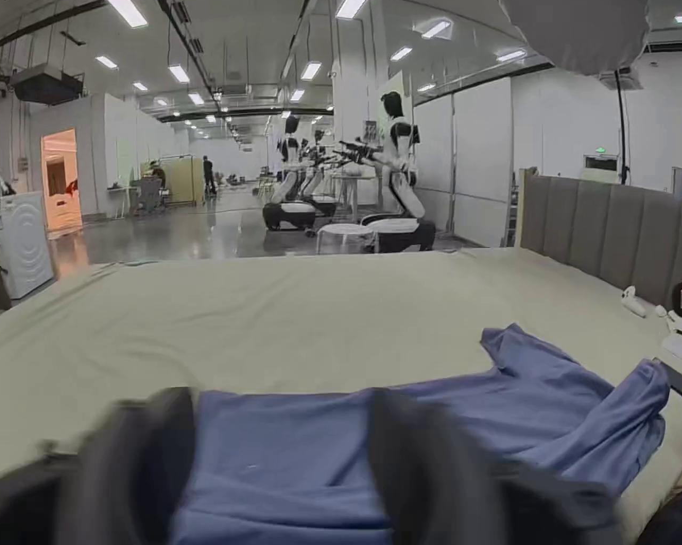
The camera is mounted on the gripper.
Q1. Check whether the distance from the camera to the spot at (505, 240) is below 2 metres.
A1. no

Q2. Check whether the distance from the camera to the spot at (179, 126) is below 10 metres.
A2. yes

Q3. Check whether the distance from the camera to the spot at (104, 334) is below 0.26 metres.
A3. no

Q4. Check whether the distance from the camera to the spot at (276, 200) is below 9 metres.
A4. yes

Q5. Check whether the distance from the camera to the spot at (364, 161) is below 2 metres.
A5. no

Q6. Check whether the distance from the camera to the spot at (401, 362) is below 1 metre.
A6. yes

Q7. Tell me if the spot at (241, 6) is beyond 2 metres from the camera.
A7. yes

